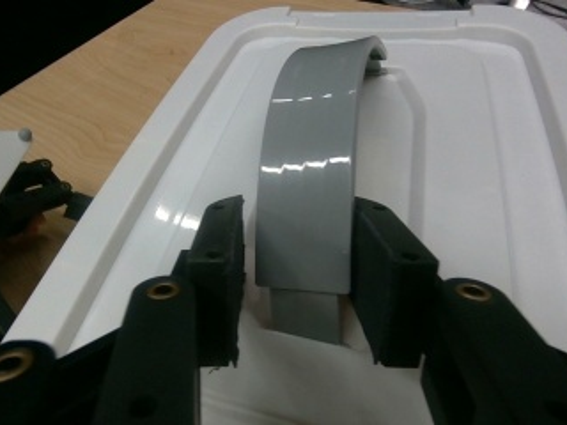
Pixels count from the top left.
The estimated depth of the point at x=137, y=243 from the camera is 14 cm.
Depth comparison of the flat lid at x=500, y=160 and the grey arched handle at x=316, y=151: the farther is the flat lid.
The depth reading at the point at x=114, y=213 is 15 cm.
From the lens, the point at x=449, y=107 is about 18 cm away.
